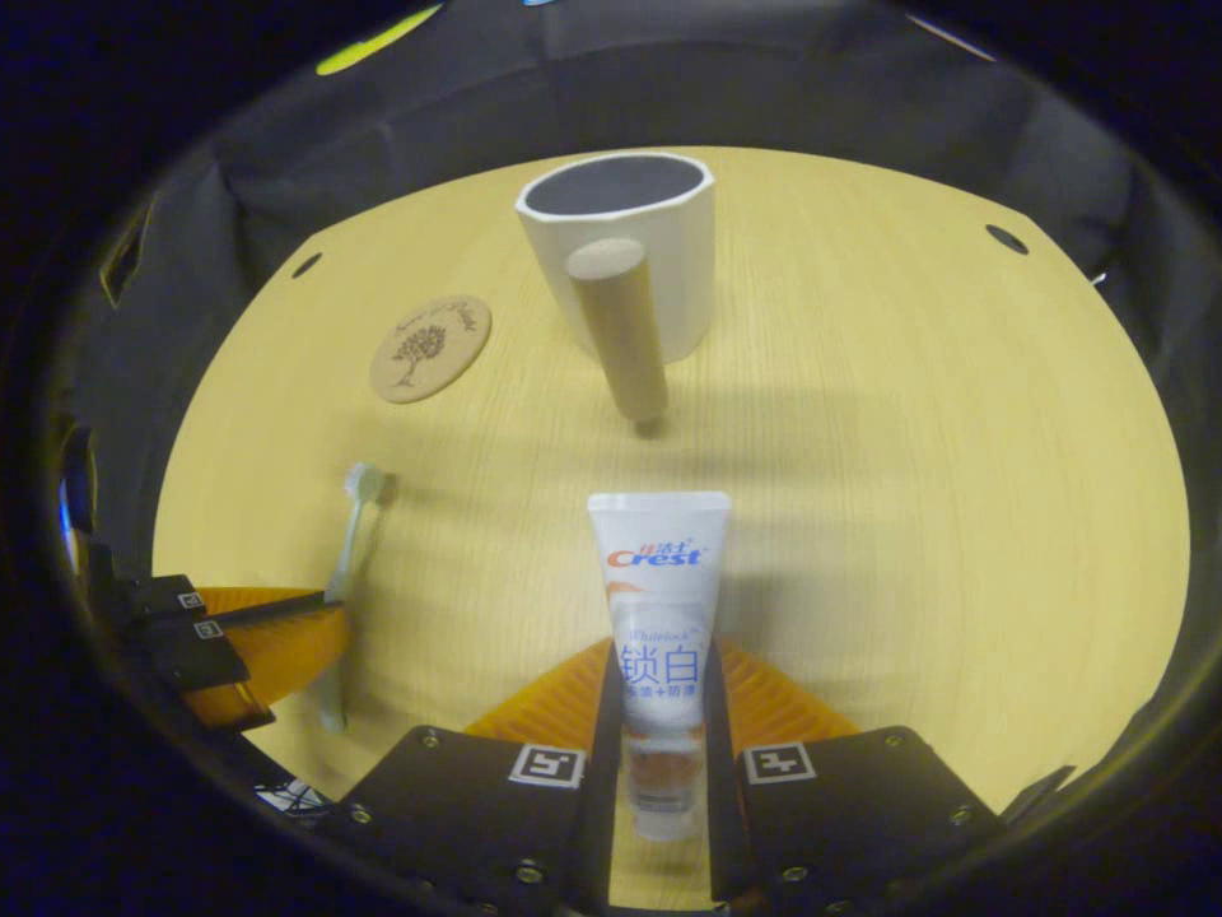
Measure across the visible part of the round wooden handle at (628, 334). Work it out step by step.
Physical span: about 1.9 cm
Opposite edges: (592, 343), (657, 328)
Span in pixels = sqrt((657 - 592)^2 + (343 - 328)^2) = 67 px
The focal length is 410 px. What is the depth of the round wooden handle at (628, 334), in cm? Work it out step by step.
Depth = focal length * physical span / span in pixels = 410 * 1.9 / 67 = 11.6 cm
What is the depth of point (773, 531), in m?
0.160
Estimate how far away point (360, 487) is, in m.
0.171
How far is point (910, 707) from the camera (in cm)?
12.4
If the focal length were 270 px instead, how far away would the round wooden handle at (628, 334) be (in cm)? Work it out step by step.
Depth = focal length * physical span / span in pixels = 270 * 1.9 / 67 = 7.7 cm
